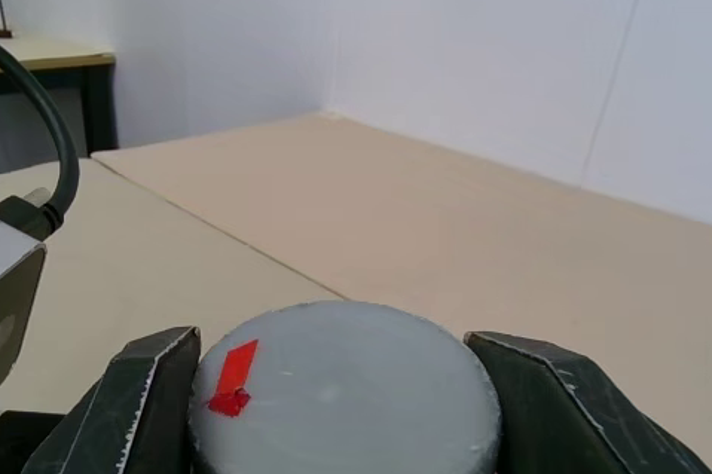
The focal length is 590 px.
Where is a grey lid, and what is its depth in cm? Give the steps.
Pixel: (357, 456)
Edge pixels: (191, 433), (498, 433)
Size in pixels = 498 - 191 = 307 px
Actual size ≈ 4.3 cm
Depth = focal length · actual size / size in pixels = 590 · 4.3 / 307 = 8.3 cm
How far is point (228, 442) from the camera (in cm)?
8.0
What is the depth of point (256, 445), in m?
0.079
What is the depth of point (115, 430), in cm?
6.6
